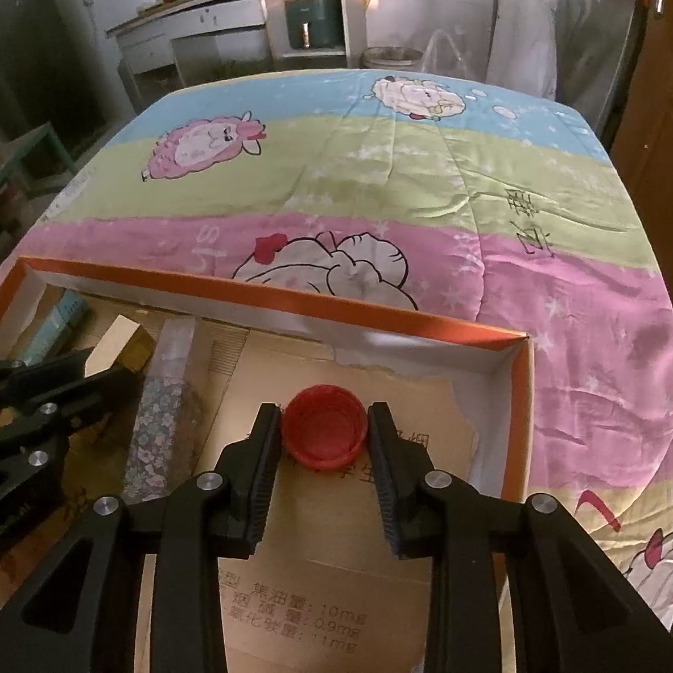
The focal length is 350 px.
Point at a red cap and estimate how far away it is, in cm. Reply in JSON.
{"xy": [325, 422], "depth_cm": 11.9}
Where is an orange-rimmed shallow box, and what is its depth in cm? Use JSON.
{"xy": [322, 599], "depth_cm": 9.3}
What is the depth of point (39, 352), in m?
0.148
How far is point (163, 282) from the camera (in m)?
0.143
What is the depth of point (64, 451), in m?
0.087
